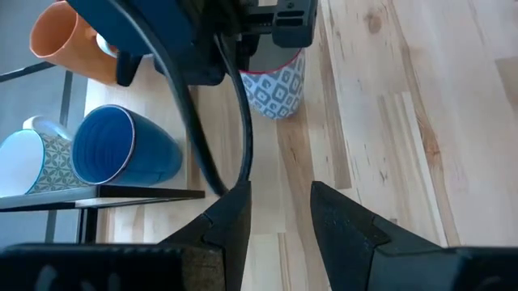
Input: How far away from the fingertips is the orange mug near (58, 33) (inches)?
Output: Around 18 inches, I'd say.
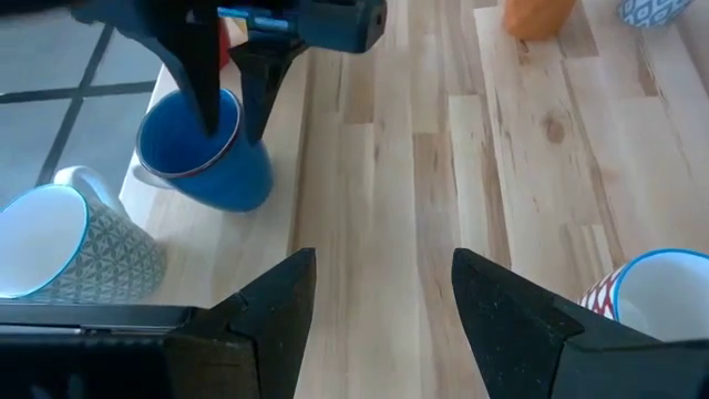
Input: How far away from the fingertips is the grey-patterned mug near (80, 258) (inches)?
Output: Around 10 inches, I'd say.
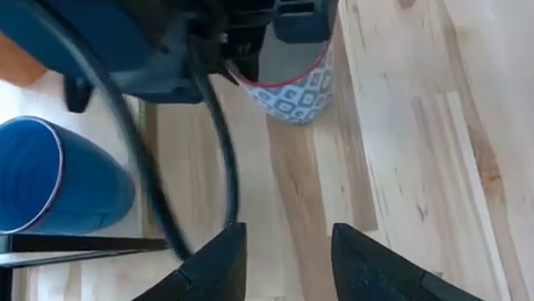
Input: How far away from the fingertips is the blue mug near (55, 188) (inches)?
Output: Around 8 inches, I'd say.
